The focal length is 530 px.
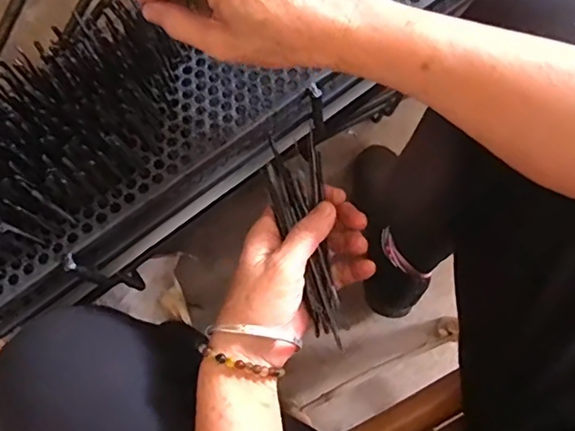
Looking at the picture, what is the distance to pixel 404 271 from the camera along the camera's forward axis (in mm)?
686

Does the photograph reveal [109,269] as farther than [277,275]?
Yes

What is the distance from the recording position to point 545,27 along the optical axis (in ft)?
1.278

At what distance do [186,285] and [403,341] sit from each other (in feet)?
1.092

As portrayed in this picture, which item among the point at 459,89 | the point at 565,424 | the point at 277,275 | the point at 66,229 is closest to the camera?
the point at 459,89

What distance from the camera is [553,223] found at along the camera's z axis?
1.337 feet

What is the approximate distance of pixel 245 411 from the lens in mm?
327

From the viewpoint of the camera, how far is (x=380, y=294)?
0.721 metres

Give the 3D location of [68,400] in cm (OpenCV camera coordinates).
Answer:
(-14.0, 11.9, 34.1)

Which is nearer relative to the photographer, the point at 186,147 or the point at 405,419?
the point at 186,147

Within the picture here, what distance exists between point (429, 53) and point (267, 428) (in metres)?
0.243

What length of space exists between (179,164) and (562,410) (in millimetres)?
349

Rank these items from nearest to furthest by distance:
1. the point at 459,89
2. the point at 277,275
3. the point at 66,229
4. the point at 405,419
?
the point at 459,89 → the point at 277,275 → the point at 66,229 → the point at 405,419

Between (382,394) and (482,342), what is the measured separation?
14.46 inches

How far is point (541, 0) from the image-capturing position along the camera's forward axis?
383 mm

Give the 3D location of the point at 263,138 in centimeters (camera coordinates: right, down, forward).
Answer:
(-1.8, -6.0, 41.6)

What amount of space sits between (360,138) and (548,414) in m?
0.495

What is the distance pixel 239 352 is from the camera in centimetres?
33.0

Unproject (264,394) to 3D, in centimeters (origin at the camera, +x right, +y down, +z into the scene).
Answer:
(-1.4, 11.4, 33.9)

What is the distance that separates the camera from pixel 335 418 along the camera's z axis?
0.771m

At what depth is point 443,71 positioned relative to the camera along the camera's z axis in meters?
0.298

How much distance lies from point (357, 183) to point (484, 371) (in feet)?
1.315
